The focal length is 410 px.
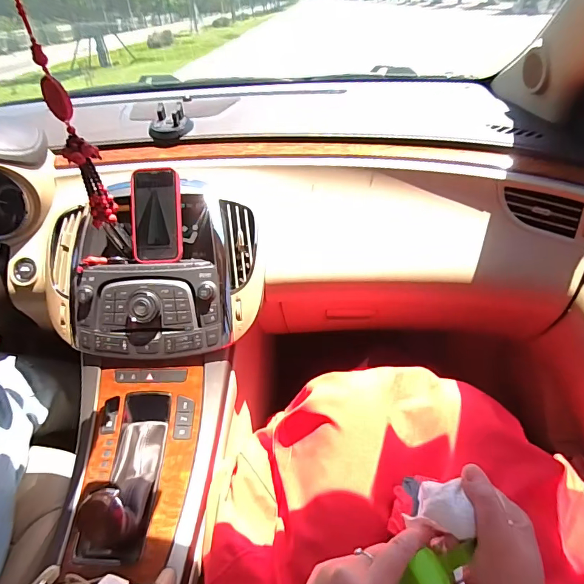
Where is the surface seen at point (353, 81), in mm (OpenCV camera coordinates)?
(148, -509, 1004)

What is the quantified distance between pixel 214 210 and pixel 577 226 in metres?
0.566

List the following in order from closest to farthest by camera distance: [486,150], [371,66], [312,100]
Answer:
[486,150]
[312,100]
[371,66]

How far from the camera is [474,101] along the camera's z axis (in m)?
0.825

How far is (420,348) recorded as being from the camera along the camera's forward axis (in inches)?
41.57

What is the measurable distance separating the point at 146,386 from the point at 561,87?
0.828 metres

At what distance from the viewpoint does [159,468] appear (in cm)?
60.9

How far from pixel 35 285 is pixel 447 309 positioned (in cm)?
73.0

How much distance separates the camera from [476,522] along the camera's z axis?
304mm

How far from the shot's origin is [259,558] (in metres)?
0.482

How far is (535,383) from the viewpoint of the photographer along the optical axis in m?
0.832

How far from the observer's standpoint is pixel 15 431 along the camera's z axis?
714 mm

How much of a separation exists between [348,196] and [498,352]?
55.8 centimetres

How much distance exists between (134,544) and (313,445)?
30.1cm

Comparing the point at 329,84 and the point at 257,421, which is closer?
the point at 257,421

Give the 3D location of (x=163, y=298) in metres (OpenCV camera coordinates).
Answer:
(-0.205, 0.012, 0.648)

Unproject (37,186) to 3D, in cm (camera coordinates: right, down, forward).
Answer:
(-44.1, -18.2, 70.8)

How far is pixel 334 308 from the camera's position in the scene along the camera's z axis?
0.755 metres

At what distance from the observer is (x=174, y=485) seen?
23.20 inches

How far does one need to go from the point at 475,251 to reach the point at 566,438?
415mm

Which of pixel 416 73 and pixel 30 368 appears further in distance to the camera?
pixel 416 73

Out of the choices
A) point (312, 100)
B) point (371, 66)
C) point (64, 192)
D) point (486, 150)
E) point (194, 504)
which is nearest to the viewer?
point (194, 504)

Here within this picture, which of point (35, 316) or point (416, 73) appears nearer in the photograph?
point (35, 316)
